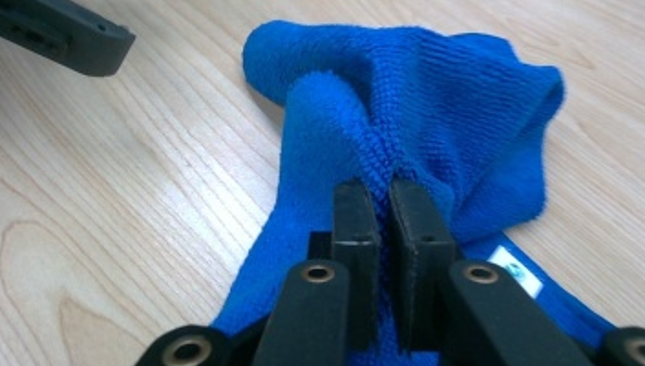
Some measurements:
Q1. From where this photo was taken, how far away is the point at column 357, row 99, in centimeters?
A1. ~12.5 cm

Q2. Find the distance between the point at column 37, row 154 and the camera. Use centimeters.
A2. ~17.9 cm

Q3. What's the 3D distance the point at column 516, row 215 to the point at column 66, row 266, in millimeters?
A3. ~177 mm

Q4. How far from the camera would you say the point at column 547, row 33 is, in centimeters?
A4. ~24.4 cm

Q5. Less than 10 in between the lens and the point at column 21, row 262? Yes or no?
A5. yes

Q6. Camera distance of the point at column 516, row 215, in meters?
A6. ~0.161 m

